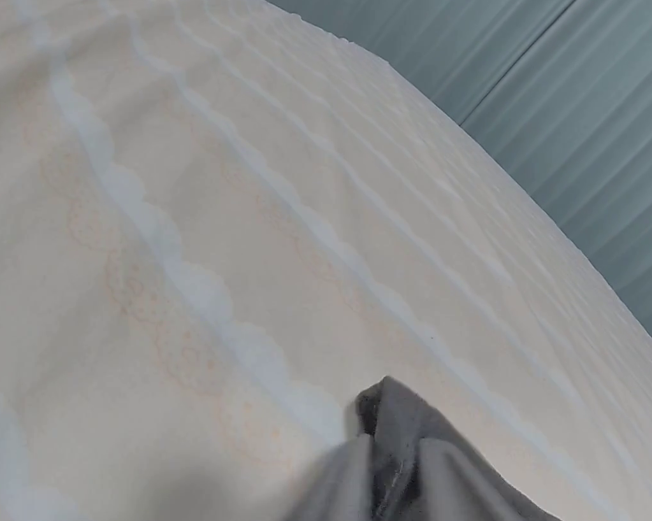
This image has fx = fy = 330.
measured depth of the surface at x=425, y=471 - 2.7 inches.
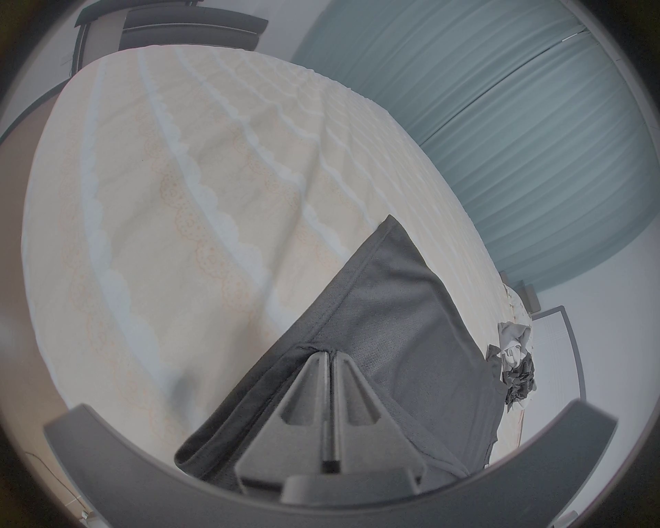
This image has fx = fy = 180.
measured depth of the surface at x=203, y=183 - 4.3 inches.
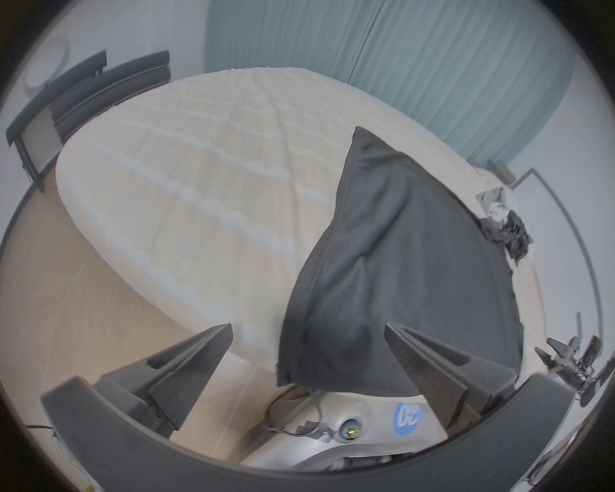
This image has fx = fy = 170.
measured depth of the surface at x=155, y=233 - 4.6 inches.
